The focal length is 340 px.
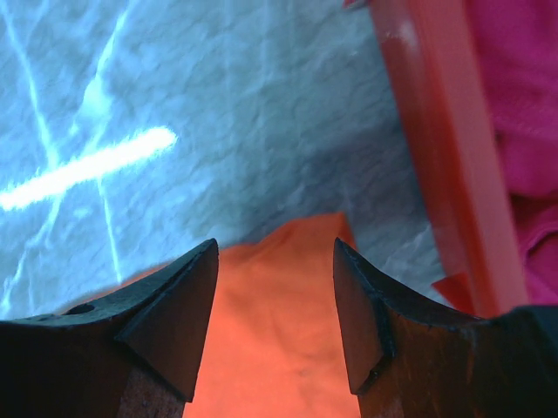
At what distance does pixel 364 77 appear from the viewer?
0.17 metres

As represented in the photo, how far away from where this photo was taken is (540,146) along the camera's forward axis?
0.402ft

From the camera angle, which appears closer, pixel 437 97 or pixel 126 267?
pixel 437 97

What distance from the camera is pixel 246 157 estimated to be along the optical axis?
169 mm

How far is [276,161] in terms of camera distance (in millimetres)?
171

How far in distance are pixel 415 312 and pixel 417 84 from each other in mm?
67

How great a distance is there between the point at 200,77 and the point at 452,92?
0.365 ft

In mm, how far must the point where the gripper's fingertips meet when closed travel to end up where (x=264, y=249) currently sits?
33

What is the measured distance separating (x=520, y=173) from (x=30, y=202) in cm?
22.0

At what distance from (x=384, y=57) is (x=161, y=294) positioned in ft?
0.47

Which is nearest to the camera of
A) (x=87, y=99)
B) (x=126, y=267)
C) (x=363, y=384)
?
(x=363, y=384)

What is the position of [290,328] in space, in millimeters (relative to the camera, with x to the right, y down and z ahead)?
(3, 69, 194)

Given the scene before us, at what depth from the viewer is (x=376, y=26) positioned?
15.7 cm

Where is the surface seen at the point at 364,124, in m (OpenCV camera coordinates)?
(0.039, -0.041, 0.170)

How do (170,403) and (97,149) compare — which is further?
(97,149)

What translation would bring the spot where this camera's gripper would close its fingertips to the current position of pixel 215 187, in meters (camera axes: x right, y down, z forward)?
(-0.030, -0.028, 0.022)

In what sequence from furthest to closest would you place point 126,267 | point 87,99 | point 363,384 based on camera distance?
1. point 126,267
2. point 87,99
3. point 363,384

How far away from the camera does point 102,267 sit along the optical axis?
176mm

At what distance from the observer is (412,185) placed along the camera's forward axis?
0.18 m

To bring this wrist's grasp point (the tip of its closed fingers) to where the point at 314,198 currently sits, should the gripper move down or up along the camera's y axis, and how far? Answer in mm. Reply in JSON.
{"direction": "up", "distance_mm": 23}

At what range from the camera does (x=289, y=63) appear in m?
0.16

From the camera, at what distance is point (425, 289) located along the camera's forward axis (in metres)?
0.20

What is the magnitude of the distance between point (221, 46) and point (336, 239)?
106mm

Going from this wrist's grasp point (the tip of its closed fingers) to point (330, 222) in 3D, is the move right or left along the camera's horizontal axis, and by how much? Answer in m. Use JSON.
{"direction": "right", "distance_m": 0.029}

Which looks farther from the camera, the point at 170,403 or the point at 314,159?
the point at 314,159

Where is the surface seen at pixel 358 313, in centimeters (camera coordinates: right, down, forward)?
(2.0, 3.0, 9.6)

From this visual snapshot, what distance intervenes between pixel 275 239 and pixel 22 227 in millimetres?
125
